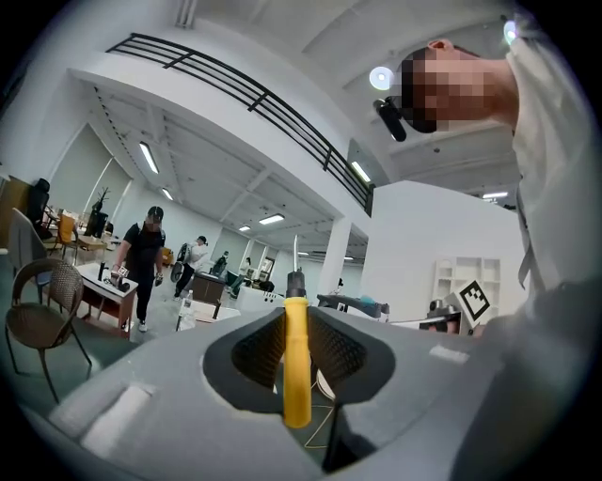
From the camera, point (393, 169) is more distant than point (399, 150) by 0.66 metres.
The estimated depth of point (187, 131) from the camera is 1.56 metres.
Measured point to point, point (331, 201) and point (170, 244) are 5.43 metres apart.
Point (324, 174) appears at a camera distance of 2.17 metres.
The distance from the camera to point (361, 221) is 2.78 metres.
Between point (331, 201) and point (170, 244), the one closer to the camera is point (331, 201).
